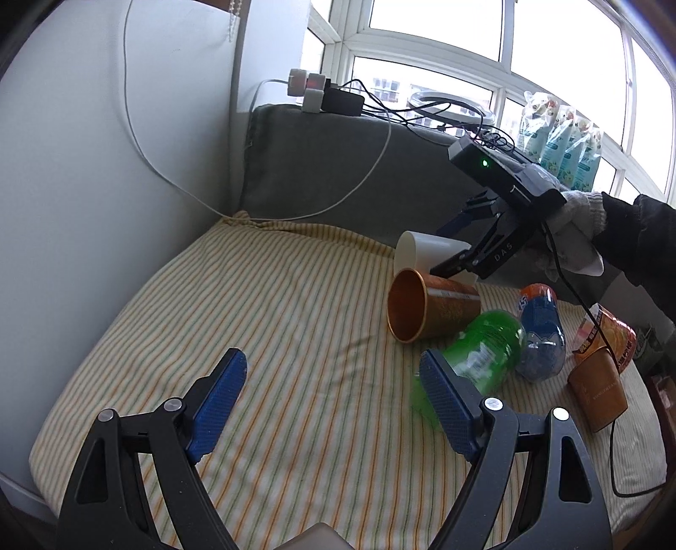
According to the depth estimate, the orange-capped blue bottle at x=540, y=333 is 0.202m from the camera.
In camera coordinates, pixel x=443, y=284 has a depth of 0.224m.
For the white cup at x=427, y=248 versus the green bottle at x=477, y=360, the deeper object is the white cup.
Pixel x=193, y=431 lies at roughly 0.062m from the camera.
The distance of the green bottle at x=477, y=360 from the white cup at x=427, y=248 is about 0.145m.
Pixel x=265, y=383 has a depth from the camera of 0.194m.
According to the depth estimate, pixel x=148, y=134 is 0.225m from the camera.
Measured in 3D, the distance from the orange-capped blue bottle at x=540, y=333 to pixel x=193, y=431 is 0.292m.
